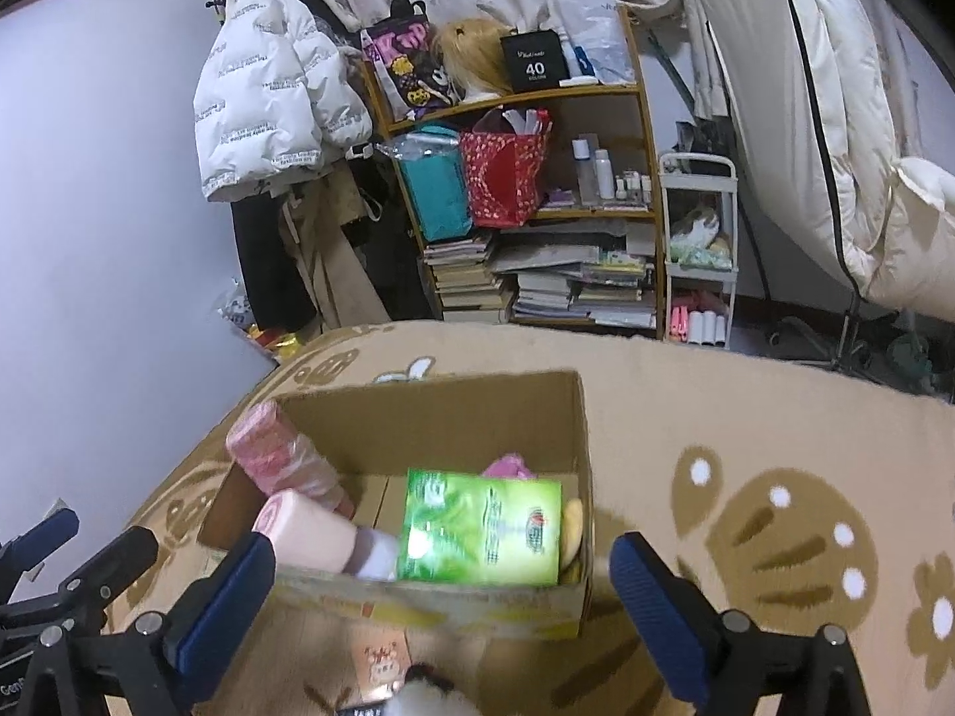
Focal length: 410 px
If you crop this photo a little at a time from the bottom edge, which of the pink roll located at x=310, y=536 or the white cart gets cut off first?
Answer: the pink roll
If the white cart and the pink roll swapped places, on which side of the pink roll would the white cart then be in the image, right or left?
Answer: left
Suppose the green tissue pack and the white cart trade spots. Would the green tissue pack then be the one farther right in the image?
Answer: yes
On a slide of this picture viewed from its printed side, which way from the green tissue pack is the pink roll, left or right?
Answer: left
